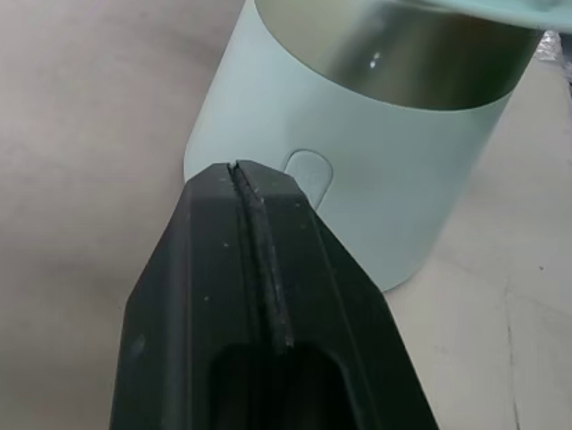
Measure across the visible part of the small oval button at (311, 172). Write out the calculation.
Actual size ≈ 1.2 cm
Edges: (294, 151), (326, 190)
Apparent size = √((326 - 294)² + (190 - 151)²) = 50 px
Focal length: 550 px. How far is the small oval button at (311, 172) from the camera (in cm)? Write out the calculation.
Depth = focal length · actual size / apparent size = 550 · 1.2 / 50 = 13.2 cm
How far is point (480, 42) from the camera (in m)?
0.109
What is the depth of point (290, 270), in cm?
6.4
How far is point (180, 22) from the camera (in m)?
0.220
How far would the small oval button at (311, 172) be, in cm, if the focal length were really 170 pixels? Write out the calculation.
Depth = focal length · actual size / apparent size = 170 · 1.2 / 50 = 4.1 cm
